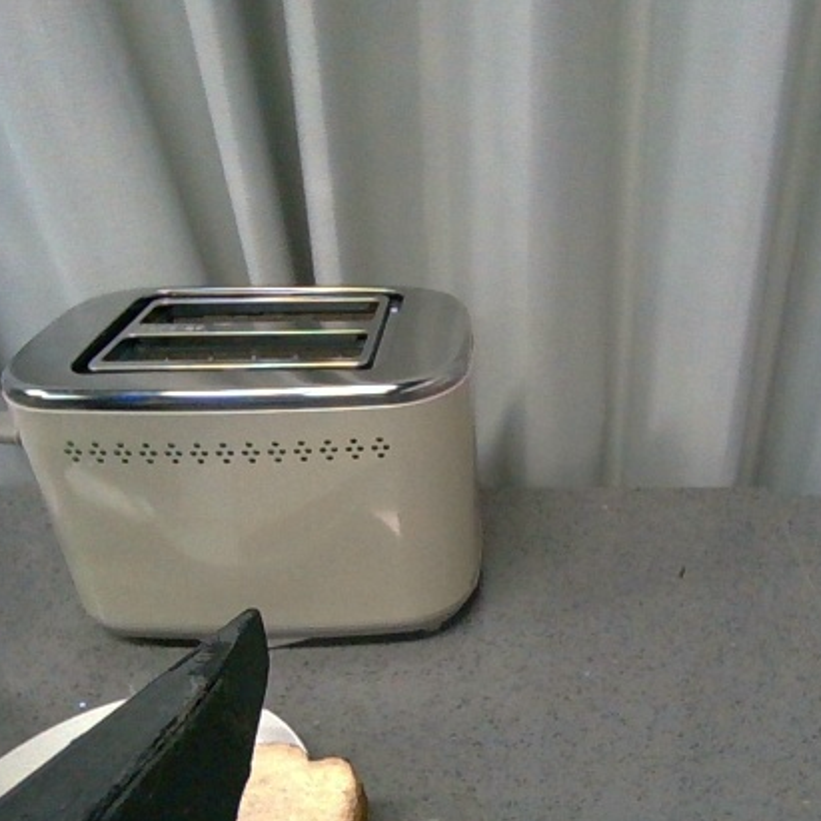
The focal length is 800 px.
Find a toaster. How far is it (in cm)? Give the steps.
Pixel: (242, 448)
Edges: (34, 475), (473, 454)
Apparent size = sqrt((473 - 34)**2 + (475 - 454)**2) = 440 px
Actual size ~ 23.6 cm
Distance from the camera = focal length * actual size / apparent size = 800 * 23.6 / 440 = 42.9 cm
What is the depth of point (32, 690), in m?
0.463
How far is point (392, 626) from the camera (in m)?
0.479
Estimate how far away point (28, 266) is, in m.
0.584
